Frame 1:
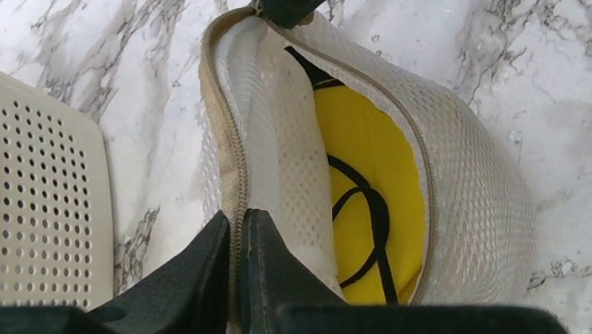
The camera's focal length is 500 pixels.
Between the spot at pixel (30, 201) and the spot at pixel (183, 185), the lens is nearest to the spot at pixel (30, 201).
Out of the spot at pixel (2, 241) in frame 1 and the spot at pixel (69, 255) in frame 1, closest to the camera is the spot at pixel (2, 241) in frame 1.
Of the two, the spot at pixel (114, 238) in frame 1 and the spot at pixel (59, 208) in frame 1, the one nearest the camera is the spot at pixel (59, 208) in frame 1.
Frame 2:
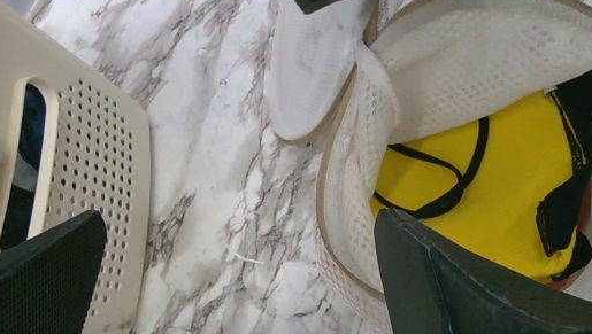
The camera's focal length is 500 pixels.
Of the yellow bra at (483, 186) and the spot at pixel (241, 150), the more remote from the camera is the spot at pixel (241, 150).
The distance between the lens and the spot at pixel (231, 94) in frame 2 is 43.5 centimetres.
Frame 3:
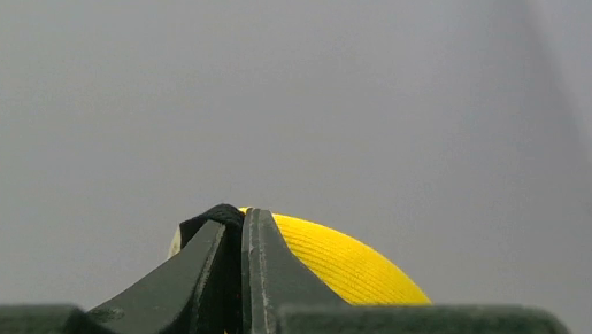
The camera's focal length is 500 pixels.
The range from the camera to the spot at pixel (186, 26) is 59.9 centimetres.
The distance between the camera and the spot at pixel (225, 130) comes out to 60.4 centimetres.
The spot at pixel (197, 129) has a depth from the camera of 59.3 centimetres.
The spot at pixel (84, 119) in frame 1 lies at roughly 39.8 centimetres from the camera.
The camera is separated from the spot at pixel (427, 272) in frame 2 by 10.8 centimetres.
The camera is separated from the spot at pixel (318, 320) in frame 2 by 35.2 centimetres.
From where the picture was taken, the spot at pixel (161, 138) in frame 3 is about 57.8 centimetres away.
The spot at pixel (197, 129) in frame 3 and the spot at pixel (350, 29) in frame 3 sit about 24.7 centimetres from each other.
